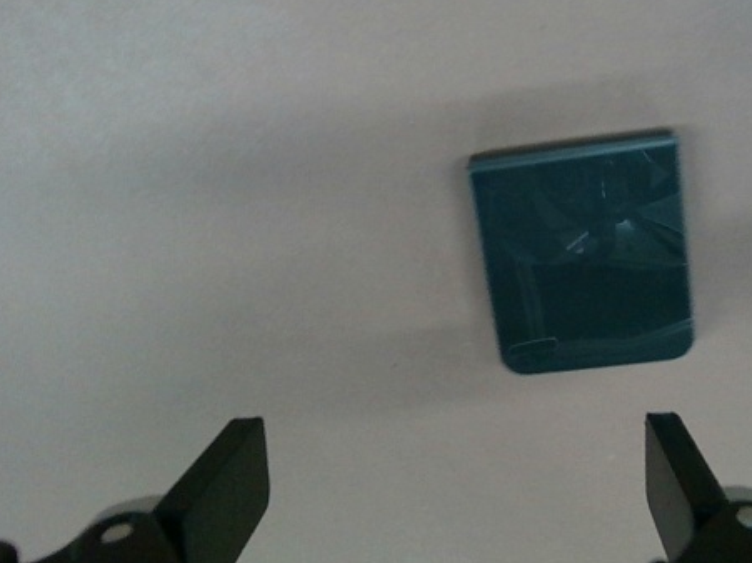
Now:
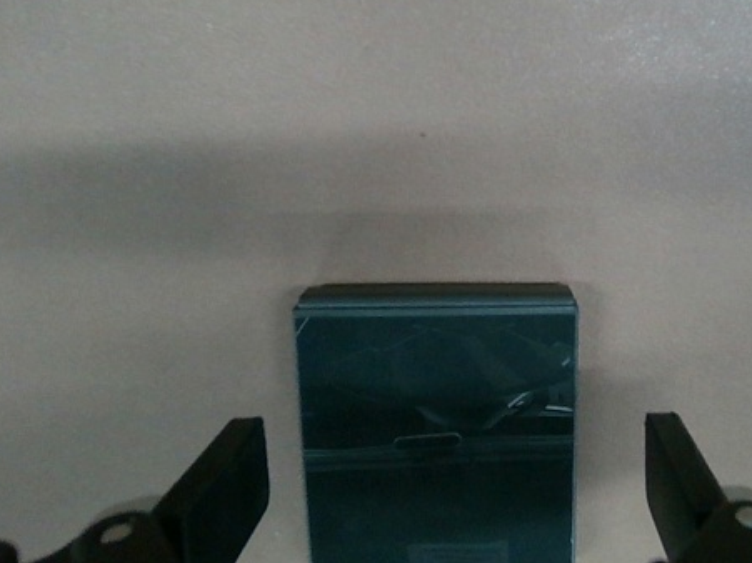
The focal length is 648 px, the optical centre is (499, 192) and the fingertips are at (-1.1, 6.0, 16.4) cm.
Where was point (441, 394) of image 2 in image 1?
[582, 218]
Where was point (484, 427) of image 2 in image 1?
[617, 240]
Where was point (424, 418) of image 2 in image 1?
[571, 237]
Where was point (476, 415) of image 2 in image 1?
[610, 231]
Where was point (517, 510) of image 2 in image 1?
[648, 302]
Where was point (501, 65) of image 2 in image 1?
out of view
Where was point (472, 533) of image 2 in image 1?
[616, 322]
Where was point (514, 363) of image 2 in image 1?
[635, 189]
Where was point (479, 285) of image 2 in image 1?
[602, 136]
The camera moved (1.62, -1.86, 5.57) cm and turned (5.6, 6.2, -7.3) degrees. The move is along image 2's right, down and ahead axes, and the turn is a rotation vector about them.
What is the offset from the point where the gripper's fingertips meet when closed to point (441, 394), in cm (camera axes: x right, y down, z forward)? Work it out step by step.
Match in image 1: (582, 218)
Lens distortion: small
With the camera's turn undone = (582, 218) rotated by (-5.6, -6.2, 7.3) degrees = (504, 287)
Parallax in y = 287 − 394 = -107 px
Pixels from centre = 287 − 192 = 95 px
Depth = (focal length × move down − pixels from centre × move ahead) ÷ parallax = (648 × (-1.86) − 95 × 5.57) ÷ (-107) = (-1205.28 − 529.15) ÷ (-107) = -1734.43 ÷ (-107) = 16.2 cm
Right of the camera = (x − centre x) × depth ÷ focal length = (441 − 499) × 16.2 ÷ 648 = -1.4 cm
Down from the camera = (y − centre y) × depth ÷ focal length = (394 − 192) × 16.2 ÷ 648 = 5.0 cm
From the fingertips = (right, down, depth) − fingertips = (-1.4, 5.0, 16.2) − (-1.1, 6.0, 16.4) = (-0.3, -1.0, -0.2) cm
Between the fingers? yes
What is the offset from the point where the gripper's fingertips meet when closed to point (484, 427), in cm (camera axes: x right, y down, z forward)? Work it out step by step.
Match in image 1: (617, 240)
Lens distortion: small
With the camera's turn undone = (617, 240) rotated by (-5.6, -6.2, 7.3) degrees = (536, 313)
Parallax in y = 313 − 427 = -114 px
Pixels from centre = 313 − 192 = 121 px
Depth = (focal length × move down − pixels from centre × move ahead) ÷ parallax = (648 × (-1.86) − 121 × 5.57) ÷ (-114) = (-1205.28 − 673.97) ÷ (-114) = -1879.25 ÷ (-114) = 16.5 cm
Right of the camera = (x − centre x) × depth ÷ focal length = (484 − 499) × 16.5 ÷ 648 = -0.4 cm
Down from the camera = (y − centre y) × depth ÷ focal length = (427 − 192) × 16.5 ÷ 648 = 6.0 cm
From the fingertips = (right, down, depth) − fingertips = (-0.4, 6.0, 16.5) − (-1.1, 6.0, 16.4) = (0.7, 0.0, 0.1) cm
Between the fingers? yes
